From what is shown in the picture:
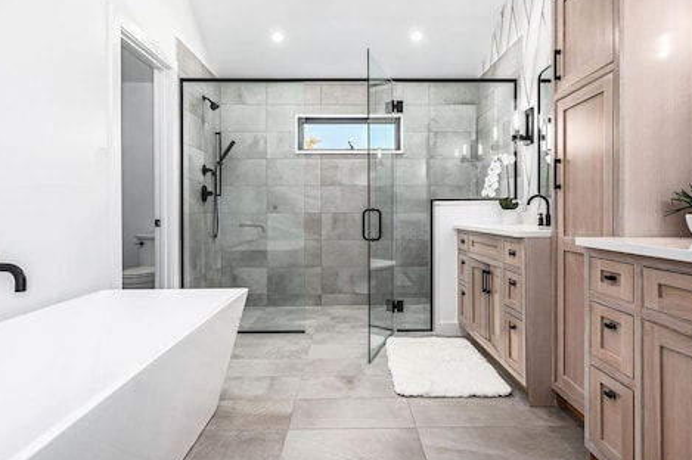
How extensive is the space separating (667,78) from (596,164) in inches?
15.5

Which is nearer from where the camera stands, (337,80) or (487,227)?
(487,227)

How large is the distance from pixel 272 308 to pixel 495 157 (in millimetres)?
2309

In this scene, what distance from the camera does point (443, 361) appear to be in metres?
3.21

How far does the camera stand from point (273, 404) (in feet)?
8.53

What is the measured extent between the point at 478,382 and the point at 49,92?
257cm

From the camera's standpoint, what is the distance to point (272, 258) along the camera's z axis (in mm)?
4526

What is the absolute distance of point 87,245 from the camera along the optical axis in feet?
8.88

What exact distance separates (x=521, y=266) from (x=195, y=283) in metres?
2.71

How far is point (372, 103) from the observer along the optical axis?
12.1 feet

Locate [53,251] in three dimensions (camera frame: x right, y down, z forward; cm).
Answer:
(-135, 10, 244)

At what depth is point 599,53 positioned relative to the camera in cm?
204

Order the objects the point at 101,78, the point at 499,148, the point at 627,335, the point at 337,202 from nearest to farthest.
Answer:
the point at 627,335, the point at 101,78, the point at 499,148, the point at 337,202

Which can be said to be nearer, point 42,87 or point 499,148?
point 42,87

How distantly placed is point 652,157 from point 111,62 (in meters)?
2.74

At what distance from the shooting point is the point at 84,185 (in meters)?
2.67

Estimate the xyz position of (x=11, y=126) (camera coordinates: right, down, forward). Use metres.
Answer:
(-1.36, -0.42, 2.14)

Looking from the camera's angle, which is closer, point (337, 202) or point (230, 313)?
point (230, 313)

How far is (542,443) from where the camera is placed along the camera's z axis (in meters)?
2.13

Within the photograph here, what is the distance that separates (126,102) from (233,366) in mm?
3421

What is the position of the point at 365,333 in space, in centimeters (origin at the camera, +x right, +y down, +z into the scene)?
(15, 81, 406)

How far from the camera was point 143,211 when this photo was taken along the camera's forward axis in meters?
5.37

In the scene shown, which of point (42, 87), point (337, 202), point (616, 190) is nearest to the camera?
point (616, 190)
